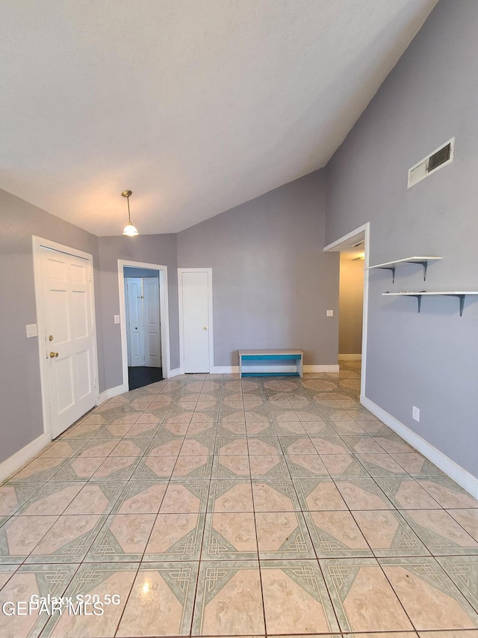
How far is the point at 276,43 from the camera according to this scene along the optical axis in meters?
1.77

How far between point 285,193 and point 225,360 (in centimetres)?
330

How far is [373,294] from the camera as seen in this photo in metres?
3.07

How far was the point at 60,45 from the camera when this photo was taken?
1.31m

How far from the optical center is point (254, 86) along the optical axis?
2.03 meters

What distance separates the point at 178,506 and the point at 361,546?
1.15m

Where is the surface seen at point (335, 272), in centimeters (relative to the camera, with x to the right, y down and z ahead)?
(183, -88, 480)

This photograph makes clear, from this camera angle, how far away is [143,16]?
52.7 inches

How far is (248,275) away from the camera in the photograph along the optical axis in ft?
15.7

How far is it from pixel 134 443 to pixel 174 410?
0.77 meters

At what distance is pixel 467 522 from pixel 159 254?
455 centimetres

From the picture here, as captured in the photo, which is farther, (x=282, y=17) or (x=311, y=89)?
(x=311, y=89)

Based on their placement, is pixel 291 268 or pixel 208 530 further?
pixel 291 268

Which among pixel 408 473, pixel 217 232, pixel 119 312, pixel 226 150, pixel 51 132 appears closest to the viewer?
pixel 51 132

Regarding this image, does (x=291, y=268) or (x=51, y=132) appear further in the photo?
(x=291, y=268)

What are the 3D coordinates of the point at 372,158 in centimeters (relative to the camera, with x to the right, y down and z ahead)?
(158, -189, 301)

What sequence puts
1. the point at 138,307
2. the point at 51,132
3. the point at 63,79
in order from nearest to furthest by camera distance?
the point at 63,79, the point at 51,132, the point at 138,307

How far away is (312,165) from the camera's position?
170 inches

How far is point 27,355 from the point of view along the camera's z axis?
2.32 meters

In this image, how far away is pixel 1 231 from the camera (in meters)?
2.06

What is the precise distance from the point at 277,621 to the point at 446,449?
179cm

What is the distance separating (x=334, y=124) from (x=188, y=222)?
2.50m

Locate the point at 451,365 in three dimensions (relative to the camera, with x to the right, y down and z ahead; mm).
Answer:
(1665, 363, 1989)
